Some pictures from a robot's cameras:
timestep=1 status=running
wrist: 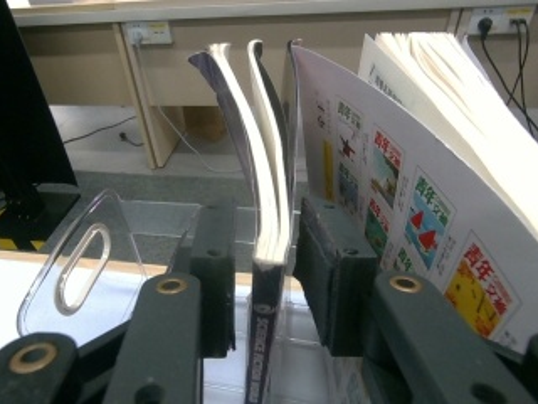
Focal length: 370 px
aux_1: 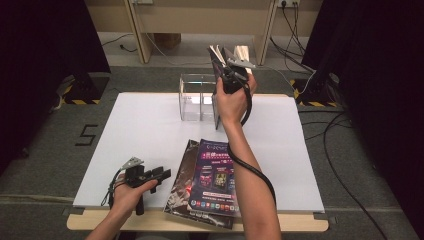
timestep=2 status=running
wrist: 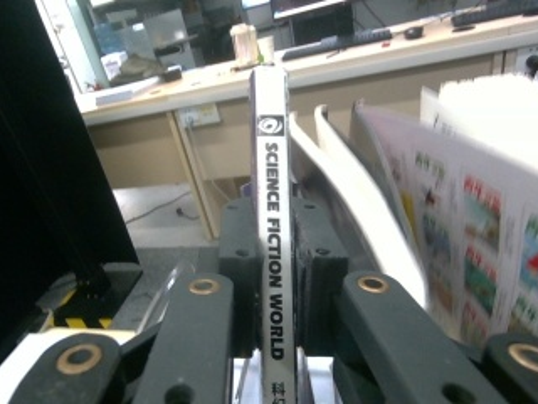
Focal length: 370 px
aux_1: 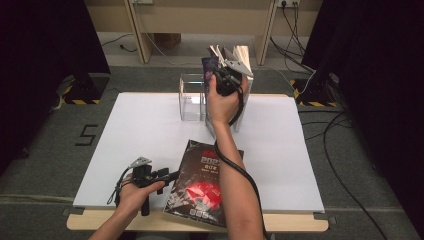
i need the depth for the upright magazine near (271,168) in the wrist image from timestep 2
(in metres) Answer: 0.09
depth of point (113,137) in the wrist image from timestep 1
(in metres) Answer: 2.01
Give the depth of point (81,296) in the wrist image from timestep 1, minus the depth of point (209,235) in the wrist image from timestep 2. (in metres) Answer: -1.53
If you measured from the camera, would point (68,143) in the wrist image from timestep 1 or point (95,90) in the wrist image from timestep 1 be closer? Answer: point (95,90) in the wrist image from timestep 1
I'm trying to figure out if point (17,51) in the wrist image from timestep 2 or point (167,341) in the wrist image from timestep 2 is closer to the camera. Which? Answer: point (167,341) in the wrist image from timestep 2
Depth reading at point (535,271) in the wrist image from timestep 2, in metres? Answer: 0.13
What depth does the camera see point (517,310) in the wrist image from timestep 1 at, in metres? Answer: 0.09
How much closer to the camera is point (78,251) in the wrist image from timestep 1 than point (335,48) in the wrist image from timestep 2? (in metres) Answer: 1.25
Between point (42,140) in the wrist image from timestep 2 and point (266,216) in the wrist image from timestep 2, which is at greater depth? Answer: point (42,140) in the wrist image from timestep 2
